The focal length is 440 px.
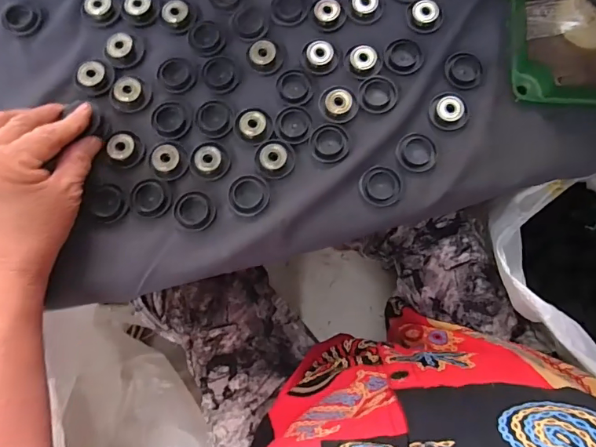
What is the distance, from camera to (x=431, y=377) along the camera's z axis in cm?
34.0

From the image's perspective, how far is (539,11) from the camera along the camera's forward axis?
0.338 m

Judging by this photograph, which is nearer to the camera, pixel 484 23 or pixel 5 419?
pixel 5 419

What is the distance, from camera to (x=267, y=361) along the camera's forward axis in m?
0.465

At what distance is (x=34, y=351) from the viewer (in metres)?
0.340

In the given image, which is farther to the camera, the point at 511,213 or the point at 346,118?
the point at 511,213

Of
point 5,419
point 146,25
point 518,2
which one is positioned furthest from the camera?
point 146,25

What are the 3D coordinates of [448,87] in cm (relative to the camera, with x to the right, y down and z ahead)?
(13.3, -12.0, 37.1)

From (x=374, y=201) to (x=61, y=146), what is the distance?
242 mm

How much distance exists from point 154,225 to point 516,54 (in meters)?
0.339

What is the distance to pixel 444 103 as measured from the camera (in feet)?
1.184

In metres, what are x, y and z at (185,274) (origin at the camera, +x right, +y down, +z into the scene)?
(-0.087, 0.039, 0.370)

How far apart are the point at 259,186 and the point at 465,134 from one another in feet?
0.585

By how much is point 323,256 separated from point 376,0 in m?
0.538

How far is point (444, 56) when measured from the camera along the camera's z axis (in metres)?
0.370

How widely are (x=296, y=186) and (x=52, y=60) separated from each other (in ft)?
0.804

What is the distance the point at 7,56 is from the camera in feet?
1.348

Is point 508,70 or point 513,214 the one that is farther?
point 513,214

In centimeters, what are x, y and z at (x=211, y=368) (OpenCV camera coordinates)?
(-8.1, 14.0, 45.4)

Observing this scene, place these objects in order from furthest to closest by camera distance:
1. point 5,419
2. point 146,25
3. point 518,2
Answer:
point 146,25, point 518,2, point 5,419

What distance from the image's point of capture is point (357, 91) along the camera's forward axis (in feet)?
1.235

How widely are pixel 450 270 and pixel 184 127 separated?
276 mm

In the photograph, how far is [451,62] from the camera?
1.212 feet
